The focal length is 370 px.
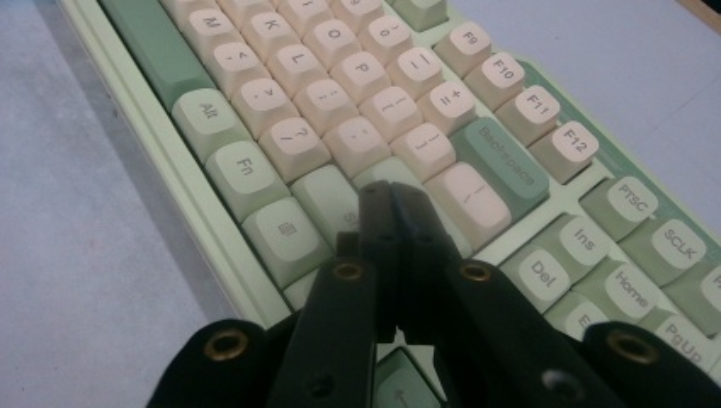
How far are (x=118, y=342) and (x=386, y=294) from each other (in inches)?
3.28

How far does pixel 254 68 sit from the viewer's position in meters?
0.126

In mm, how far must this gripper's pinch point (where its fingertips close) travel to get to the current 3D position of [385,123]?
38

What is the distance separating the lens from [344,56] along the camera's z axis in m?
0.138

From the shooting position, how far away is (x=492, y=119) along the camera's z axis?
0.131m

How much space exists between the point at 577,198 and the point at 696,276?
0.042 metres

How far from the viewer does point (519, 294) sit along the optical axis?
0.211 feet

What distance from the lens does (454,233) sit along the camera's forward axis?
115 millimetres

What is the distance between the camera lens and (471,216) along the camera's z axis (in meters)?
0.116

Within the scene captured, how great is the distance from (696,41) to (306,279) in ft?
1.109

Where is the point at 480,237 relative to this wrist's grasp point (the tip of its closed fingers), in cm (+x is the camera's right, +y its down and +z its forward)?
(2.9, 0.4, 0.3)

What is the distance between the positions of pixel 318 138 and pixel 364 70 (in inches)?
1.37

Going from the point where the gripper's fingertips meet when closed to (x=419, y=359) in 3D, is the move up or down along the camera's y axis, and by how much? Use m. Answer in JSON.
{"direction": "down", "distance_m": 0.029}

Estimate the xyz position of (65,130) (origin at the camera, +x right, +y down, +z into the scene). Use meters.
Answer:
(-0.106, -0.027, 0.132)

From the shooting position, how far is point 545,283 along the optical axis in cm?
11.0

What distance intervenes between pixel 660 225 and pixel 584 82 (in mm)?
127

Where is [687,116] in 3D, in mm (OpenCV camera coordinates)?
(200, -53, 223)

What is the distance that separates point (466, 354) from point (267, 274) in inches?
2.42

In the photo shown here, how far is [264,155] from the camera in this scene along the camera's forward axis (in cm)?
11.5

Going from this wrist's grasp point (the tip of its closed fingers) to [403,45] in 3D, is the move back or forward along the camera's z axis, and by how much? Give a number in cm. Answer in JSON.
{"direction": "forward", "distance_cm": 2.9}

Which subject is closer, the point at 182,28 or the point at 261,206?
the point at 261,206

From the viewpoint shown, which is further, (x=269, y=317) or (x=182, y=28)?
(x=182, y=28)

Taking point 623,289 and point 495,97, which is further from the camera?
point 495,97

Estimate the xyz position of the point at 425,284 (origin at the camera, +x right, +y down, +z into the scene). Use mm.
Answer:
(14, 17, 77)

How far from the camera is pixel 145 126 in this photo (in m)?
0.118
